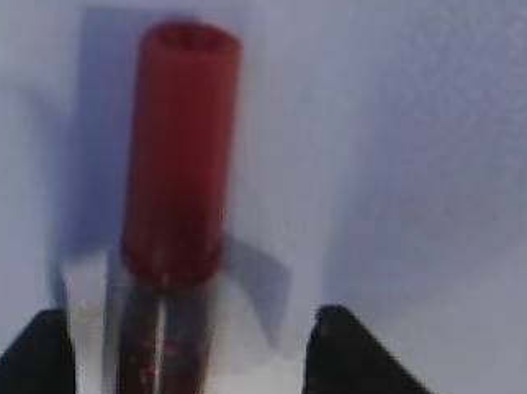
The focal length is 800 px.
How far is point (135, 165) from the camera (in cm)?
10.3
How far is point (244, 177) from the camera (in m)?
0.113
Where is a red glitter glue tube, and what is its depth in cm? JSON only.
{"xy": [161, 308], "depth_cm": 11.1}
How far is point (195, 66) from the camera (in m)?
0.094
